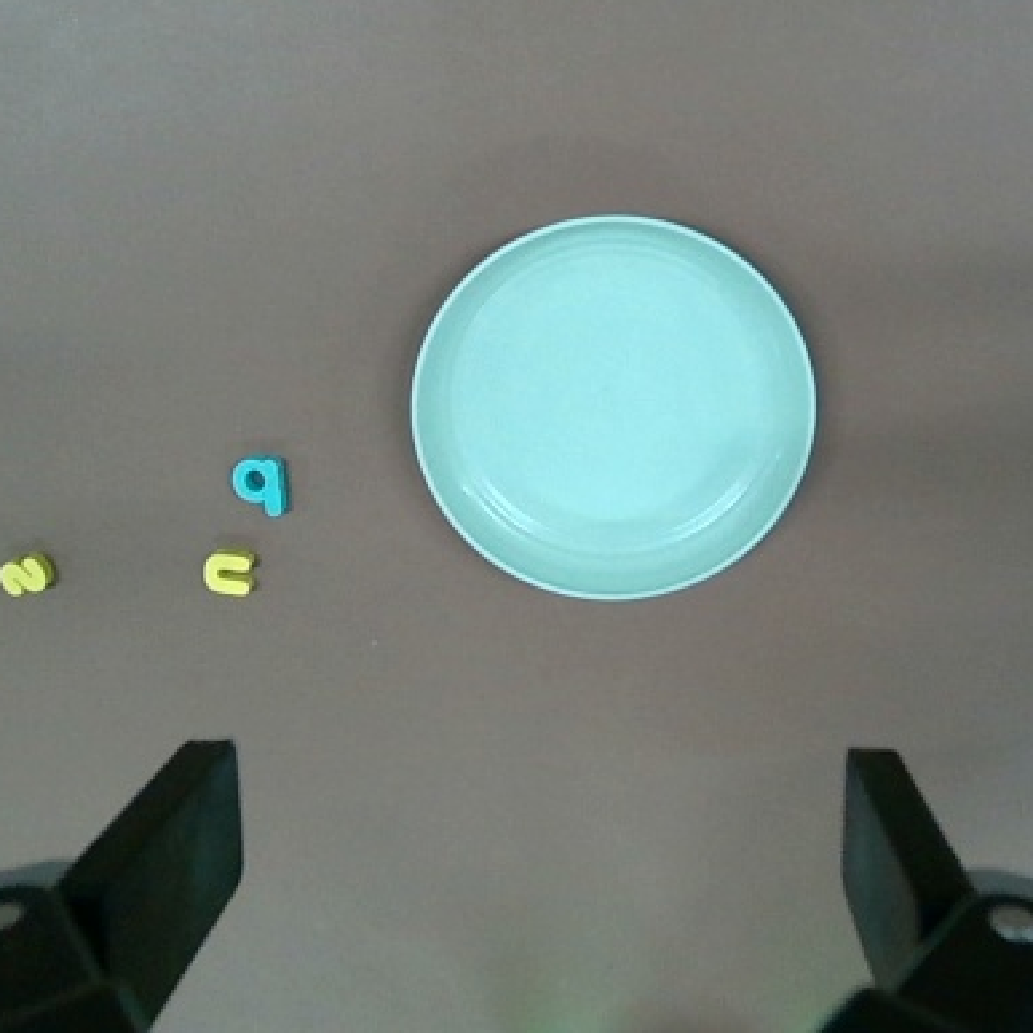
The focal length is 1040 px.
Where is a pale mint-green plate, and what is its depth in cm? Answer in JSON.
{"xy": [616, 384], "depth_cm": 52.6}
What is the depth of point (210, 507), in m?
0.55
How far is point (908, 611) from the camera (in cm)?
56.6
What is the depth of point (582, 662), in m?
0.57
